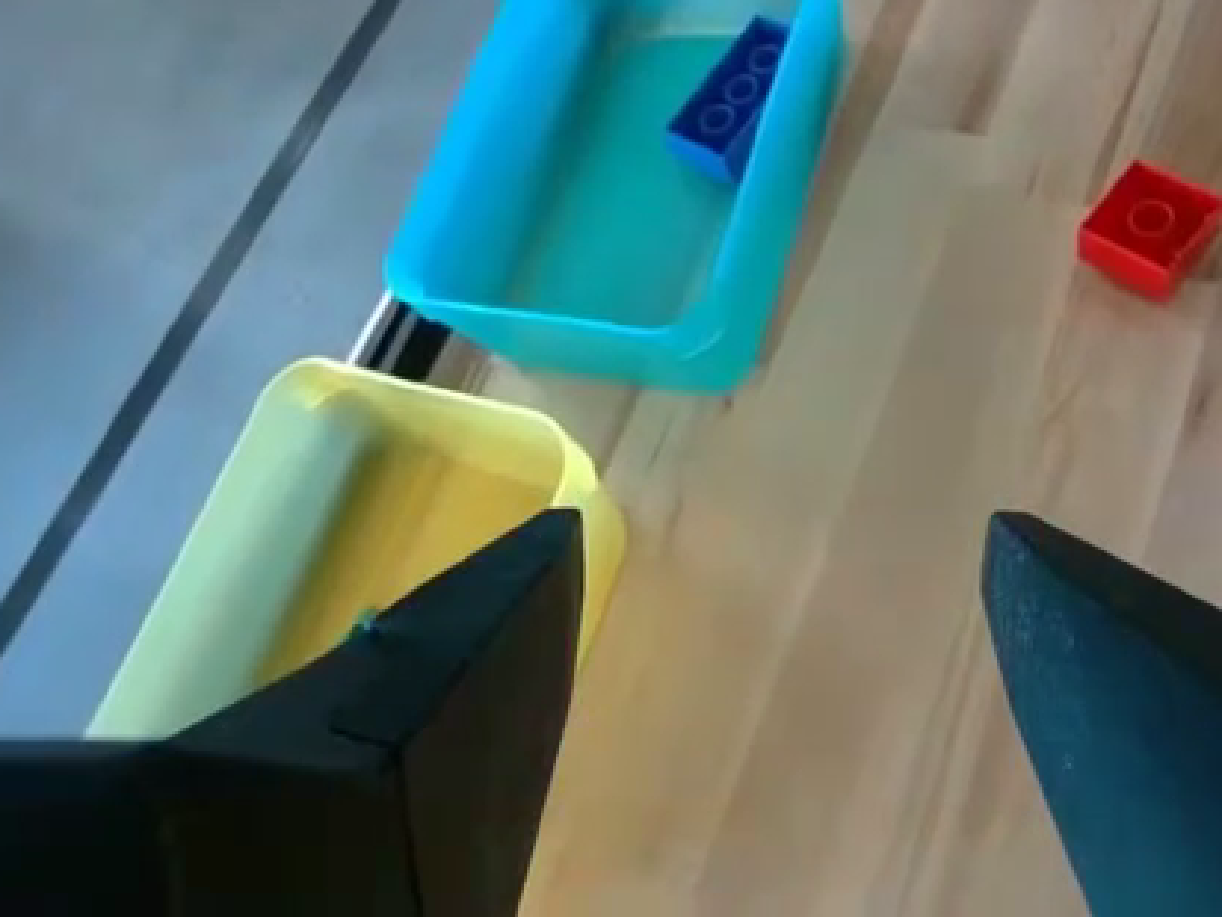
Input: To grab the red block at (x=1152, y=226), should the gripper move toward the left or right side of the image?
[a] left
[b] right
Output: [b]
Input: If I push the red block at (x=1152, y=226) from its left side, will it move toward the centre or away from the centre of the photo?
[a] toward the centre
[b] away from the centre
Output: [b]
